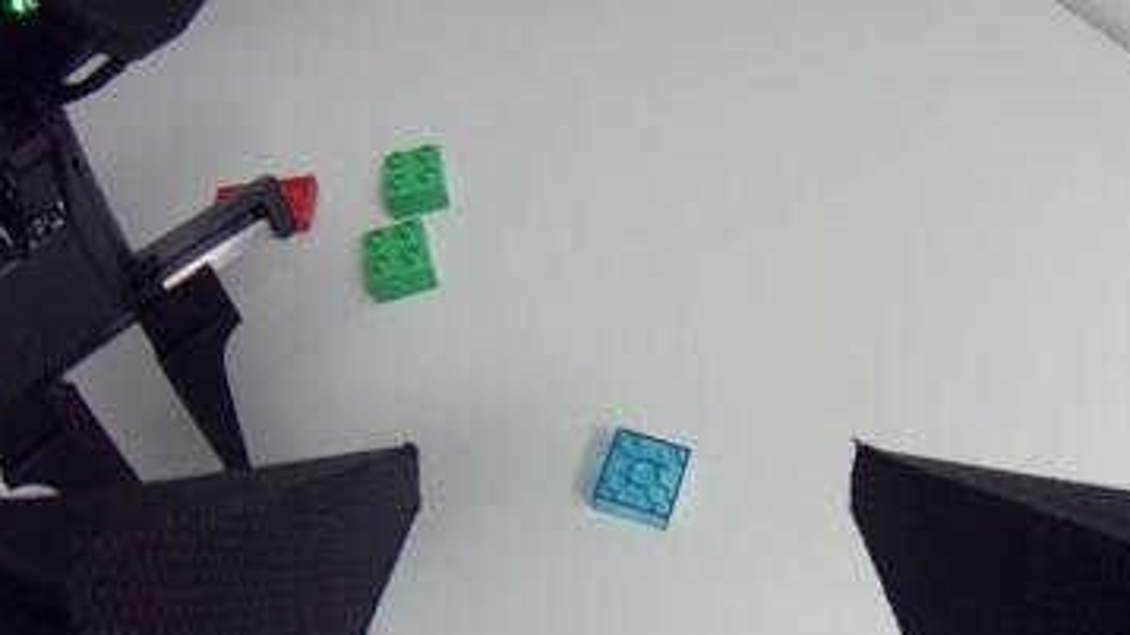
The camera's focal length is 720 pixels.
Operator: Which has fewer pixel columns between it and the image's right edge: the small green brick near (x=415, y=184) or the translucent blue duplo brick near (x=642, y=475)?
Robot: the translucent blue duplo brick
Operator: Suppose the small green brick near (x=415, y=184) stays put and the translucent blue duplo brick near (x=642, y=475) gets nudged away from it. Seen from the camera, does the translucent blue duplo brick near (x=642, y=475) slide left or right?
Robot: right
